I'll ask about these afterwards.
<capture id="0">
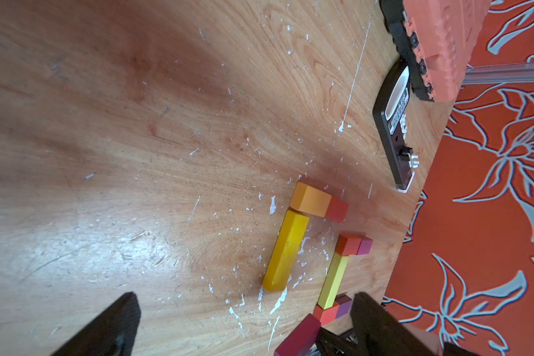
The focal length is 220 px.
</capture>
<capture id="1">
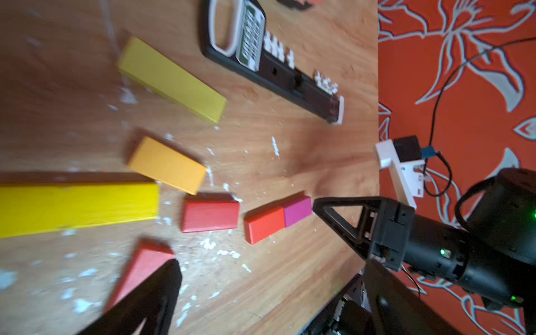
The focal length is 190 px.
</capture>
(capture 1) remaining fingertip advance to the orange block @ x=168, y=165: 89 millimeters
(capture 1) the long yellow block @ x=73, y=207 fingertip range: 147 millimeters
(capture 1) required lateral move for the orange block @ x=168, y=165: left
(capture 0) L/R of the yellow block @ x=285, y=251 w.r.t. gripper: right
